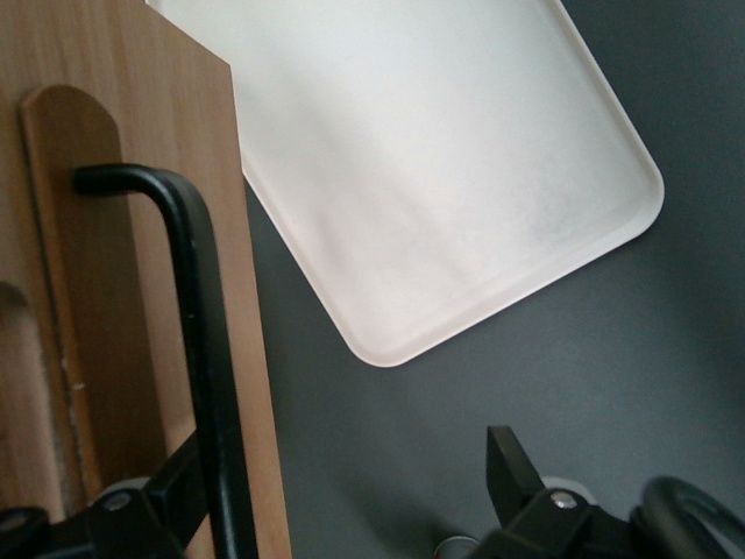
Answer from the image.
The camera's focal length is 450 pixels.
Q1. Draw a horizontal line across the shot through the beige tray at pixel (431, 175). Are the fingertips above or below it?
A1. below

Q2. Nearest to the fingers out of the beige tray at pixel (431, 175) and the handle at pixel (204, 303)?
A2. the handle

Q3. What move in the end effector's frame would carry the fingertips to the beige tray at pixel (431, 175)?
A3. 2.0 inches right, 4.3 inches up and 8.4 inches forward

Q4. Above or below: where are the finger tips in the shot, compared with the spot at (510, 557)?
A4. above

